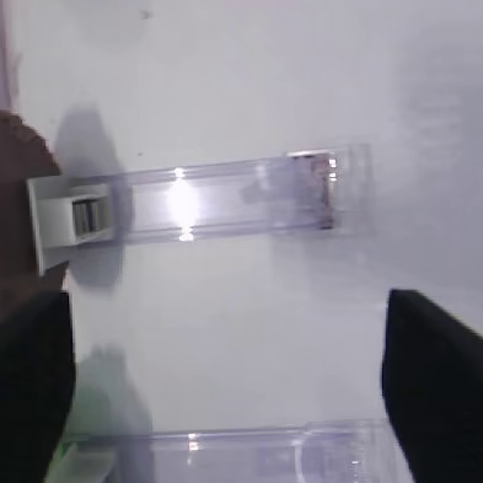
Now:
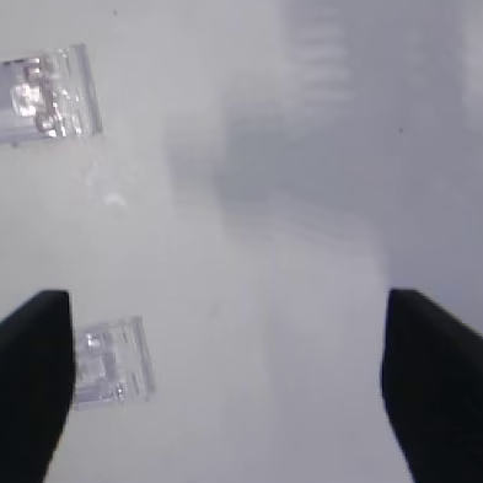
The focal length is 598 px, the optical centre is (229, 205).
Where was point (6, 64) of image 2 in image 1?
[295, 158]
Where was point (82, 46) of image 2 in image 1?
[368, 145]
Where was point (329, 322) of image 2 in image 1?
out of view
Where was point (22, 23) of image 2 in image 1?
[314, 123]
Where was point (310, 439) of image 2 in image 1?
out of view
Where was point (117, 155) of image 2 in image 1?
[389, 252]
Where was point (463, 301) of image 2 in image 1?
out of view
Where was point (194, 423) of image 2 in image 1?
out of view
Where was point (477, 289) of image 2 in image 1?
out of view
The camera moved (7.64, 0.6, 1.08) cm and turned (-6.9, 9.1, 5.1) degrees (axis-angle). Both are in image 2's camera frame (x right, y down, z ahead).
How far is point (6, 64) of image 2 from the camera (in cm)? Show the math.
Match in image 1: (295, 158)
Lens distortion: small
With the camera's turn undone = (295, 158) rotated by (6.9, -9.1, -5.1) degrees = (192, 83)
Shift in x = 192 - 6 = 186 px
Pixels from centre = 192 - 229 = -37 px
Depth = (focal length · move right - pixels from centre · move ahead) / shift = (598 · 7.64 - (-37) · 1.08) / 186 = (4568.72 - (-39.96)) / 186 = 4608.68 / 186 = 24.8 cm
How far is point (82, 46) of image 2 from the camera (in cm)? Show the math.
Match in image 1: (368, 145)
Lens distortion: small
With the camera's turn undone = (368, 145) rotated by (6.9, -9.1, -5.1) degrees = (263, 65)
Shift in x = 263 - 82 = 181 px
Pixels from centre = 263 - 229 = 34 px
Depth = (focal length · move right - pixels from centre · move ahead) / shift = (598 · 7.64 - 34 · 1.08) / 181 = (4568.72 - 36.72) / 181 = 4532 / 181 = 25.0 cm
